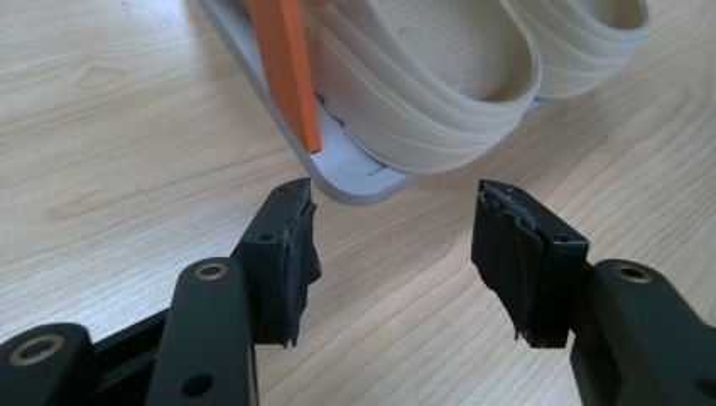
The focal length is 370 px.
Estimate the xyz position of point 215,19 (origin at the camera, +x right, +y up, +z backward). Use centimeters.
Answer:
(-7.6, 9.7, -19.3)

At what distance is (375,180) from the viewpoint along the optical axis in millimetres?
175

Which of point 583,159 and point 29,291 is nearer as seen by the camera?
point 29,291

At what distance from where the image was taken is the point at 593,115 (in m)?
0.261

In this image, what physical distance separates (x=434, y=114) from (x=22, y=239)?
163 millimetres

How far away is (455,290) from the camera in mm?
176

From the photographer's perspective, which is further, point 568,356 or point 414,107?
point 568,356

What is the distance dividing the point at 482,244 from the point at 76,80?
0.612 feet

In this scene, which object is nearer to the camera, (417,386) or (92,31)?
(417,386)

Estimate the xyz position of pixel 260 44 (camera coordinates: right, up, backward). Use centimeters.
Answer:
(-4.3, 7.0, -16.2)

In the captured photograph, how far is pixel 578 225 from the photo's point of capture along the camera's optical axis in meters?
0.215

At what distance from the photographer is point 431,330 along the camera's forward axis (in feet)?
0.542

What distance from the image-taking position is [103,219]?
0.146 meters

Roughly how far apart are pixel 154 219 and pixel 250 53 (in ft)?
0.304

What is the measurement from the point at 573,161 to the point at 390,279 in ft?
0.504

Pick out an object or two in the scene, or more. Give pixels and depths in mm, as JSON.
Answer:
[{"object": "beige slipper", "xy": [423, 76], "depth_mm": 139}]

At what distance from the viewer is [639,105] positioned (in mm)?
282

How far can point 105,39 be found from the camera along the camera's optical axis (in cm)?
17.7
